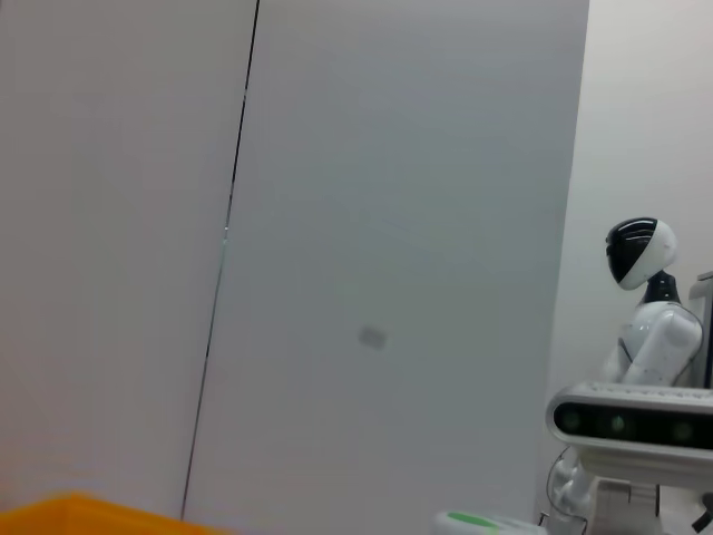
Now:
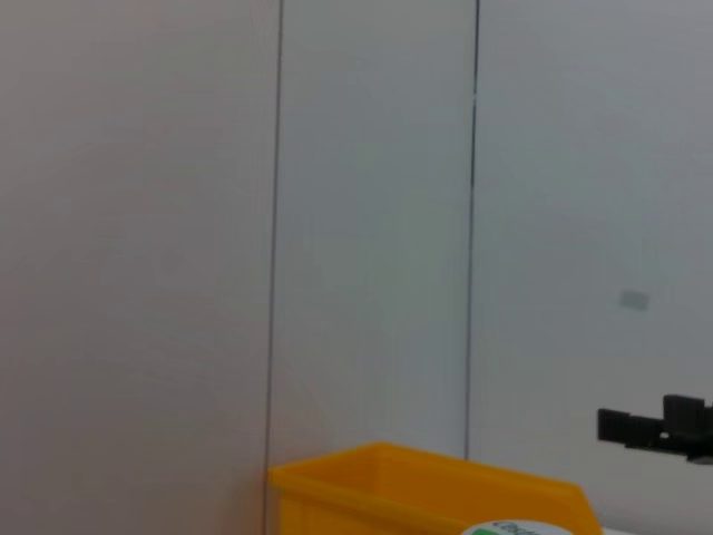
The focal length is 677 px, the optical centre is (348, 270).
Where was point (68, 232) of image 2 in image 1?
out of view
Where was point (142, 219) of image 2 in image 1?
out of view
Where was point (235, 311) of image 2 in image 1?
out of view
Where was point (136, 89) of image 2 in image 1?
out of view
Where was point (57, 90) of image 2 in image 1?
out of view
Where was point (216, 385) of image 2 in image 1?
out of view
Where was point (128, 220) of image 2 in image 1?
out of view
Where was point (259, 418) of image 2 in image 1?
out of view
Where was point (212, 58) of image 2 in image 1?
out of view
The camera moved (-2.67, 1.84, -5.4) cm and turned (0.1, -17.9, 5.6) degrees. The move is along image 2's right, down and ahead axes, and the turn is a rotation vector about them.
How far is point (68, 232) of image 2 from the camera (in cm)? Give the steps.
In image 1: out of view, so can't triangulate
Estimated depth ≈ 26.7 cm
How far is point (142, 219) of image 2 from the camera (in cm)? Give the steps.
In image 1: out of view, so can't triangulate
Estimated depth ≈ 29.5 cm
